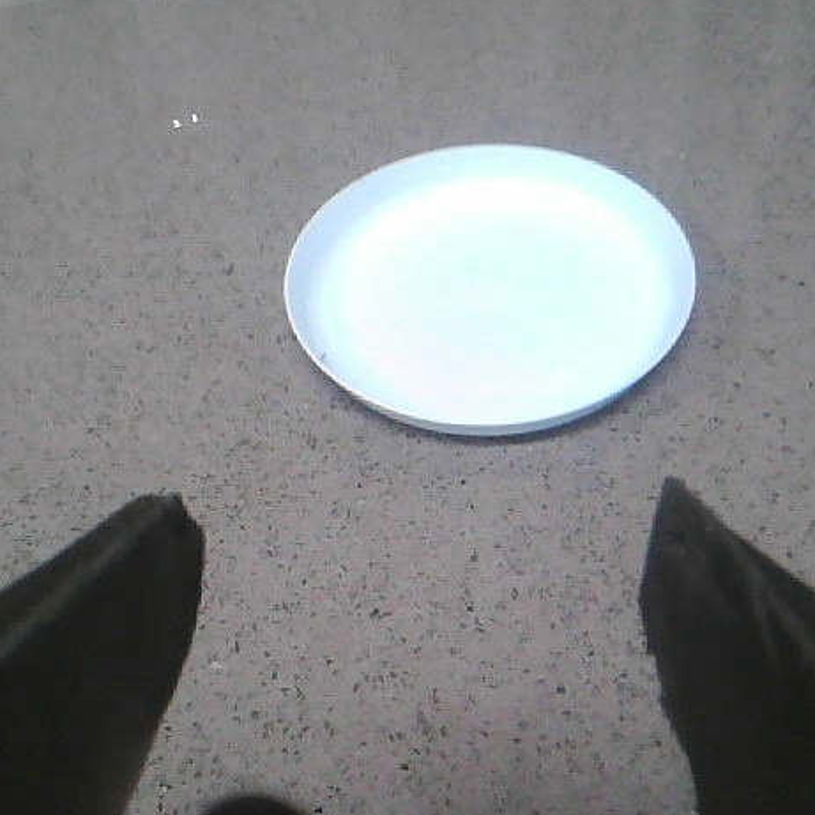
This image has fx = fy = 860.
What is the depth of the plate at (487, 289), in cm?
38.4
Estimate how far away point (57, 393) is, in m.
0.387
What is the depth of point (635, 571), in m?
0.310
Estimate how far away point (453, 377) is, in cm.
37.7
